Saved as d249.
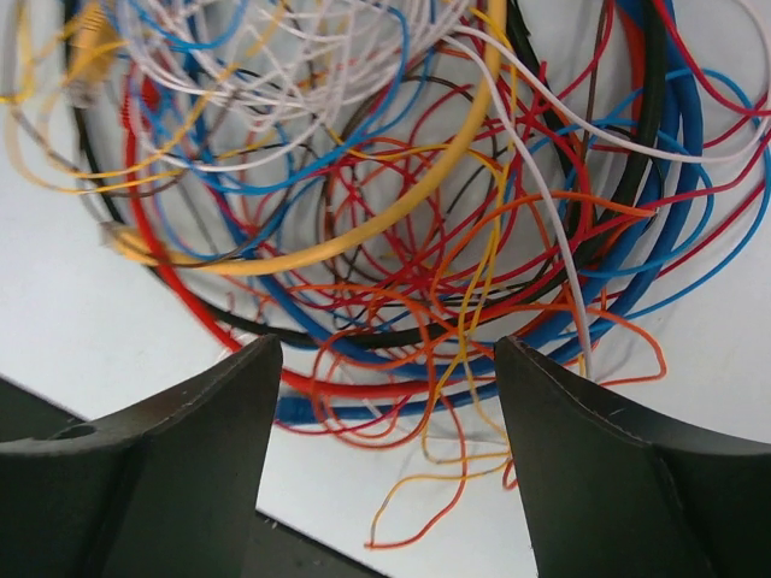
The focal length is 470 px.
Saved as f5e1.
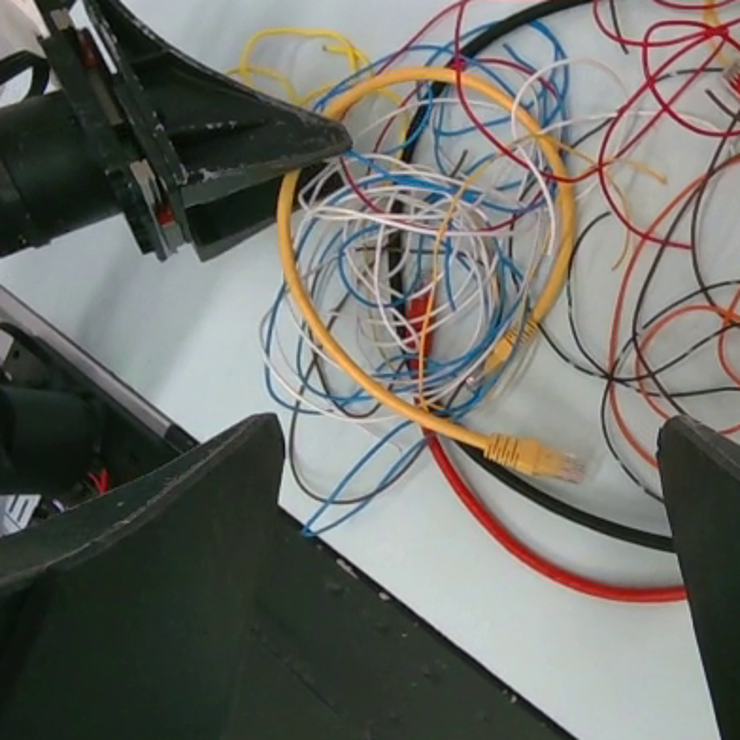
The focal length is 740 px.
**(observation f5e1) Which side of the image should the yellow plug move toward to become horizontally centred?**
left

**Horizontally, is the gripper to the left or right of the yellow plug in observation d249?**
right

